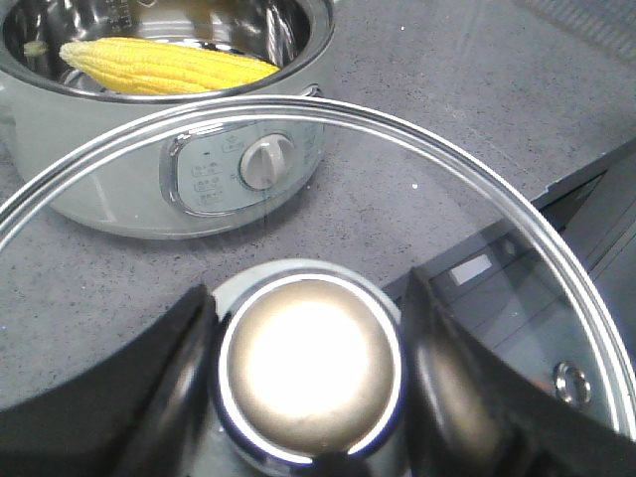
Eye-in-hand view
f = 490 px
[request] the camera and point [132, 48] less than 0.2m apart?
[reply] No.
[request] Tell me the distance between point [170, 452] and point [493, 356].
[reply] 0.060m.
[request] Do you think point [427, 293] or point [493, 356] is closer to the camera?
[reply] Point [493, 356].
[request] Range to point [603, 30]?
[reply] 0.675m.
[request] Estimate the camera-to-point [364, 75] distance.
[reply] 0.550m.
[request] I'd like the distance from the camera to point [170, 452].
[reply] 0.085m.
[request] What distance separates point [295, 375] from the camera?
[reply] 0.102m.
